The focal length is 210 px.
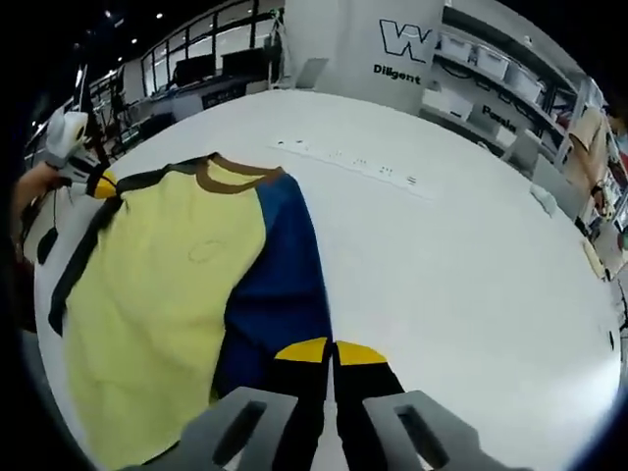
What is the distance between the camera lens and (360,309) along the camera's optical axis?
0.155 metres

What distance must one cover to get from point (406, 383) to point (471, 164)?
0.408 m

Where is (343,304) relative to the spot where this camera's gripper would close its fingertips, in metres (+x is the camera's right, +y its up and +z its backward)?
(0.004, 0.008, -0.032)

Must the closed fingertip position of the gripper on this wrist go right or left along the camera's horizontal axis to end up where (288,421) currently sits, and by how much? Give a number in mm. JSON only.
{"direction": "left", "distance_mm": 22}

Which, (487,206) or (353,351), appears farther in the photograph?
(487,206)

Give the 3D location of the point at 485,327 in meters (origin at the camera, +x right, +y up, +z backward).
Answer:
(0.128, -0.065, -0.118)

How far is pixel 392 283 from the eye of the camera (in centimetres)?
17.1

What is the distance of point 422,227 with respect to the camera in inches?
8.46

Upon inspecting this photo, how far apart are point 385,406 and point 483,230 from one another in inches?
9.05

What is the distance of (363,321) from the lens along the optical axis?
14.8cm

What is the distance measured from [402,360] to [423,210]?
0.182 m

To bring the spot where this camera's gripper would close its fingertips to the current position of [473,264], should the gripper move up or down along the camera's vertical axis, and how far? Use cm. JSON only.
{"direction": "up", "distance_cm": 3.7}

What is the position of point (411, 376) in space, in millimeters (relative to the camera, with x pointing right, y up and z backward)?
(59, -89, -111)

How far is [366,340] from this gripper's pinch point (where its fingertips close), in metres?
0.025

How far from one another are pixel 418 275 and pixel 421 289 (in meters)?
0.016

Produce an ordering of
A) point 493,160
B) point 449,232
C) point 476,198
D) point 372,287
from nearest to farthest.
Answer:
point 372,287 < point 449,232 < point 476,198 < point 493,160

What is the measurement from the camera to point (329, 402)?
4.14 inches

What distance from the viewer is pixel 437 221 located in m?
0.217

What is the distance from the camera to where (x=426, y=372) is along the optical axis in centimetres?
11.0

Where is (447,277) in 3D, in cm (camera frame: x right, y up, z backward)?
(11.1, -2.9, -16.2)

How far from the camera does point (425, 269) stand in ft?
0.572

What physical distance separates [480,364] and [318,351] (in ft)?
0.399

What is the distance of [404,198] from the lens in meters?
0.258

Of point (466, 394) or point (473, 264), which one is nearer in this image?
point (466, 394)

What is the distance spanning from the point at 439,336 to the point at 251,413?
135 mm

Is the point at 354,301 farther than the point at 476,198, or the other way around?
the point at 476,198

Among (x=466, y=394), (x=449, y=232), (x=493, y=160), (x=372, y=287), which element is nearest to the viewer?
(x=466, y=394)
